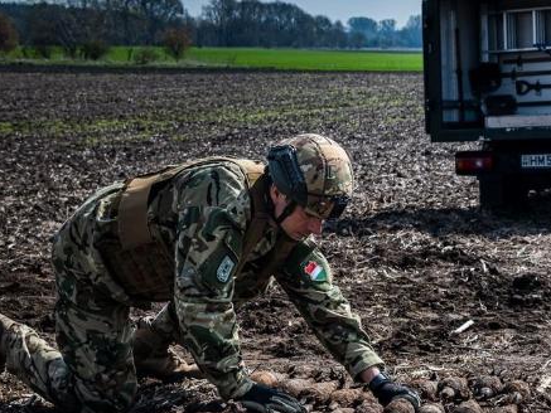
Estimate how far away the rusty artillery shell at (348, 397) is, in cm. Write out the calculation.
Edges: (329, 399), (362, 396)
Real size ~ 16.6 cm
Size in the image = sqrt((362 - 329)**2 + (399 - 396)**2) = 33 px
Focal length ~ 1130 px
Distance from the camera = focal length * real size / size in the image = 1130 * 16.6 / 33 = 568.4 cm
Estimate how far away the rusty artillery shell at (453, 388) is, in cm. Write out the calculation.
Edges: (439, 392), (470, 392)
Real size ~ 16.1 cm
Size in the image = 470 - 439 = 31 px
Distance from the camera = focal length * real size / size in the image = 1130 * 16.1 / 31 = 586.9 cm
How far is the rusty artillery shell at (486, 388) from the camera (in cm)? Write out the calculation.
Edges: (470, 386), (503, 386)
Real size ~ 17.1 cm
Size in the image = 503 - 470 = 33 px
Distance from the camera = focal length * real size / size in the image = 1130 * 17.1 / 33 = 585.5 cm
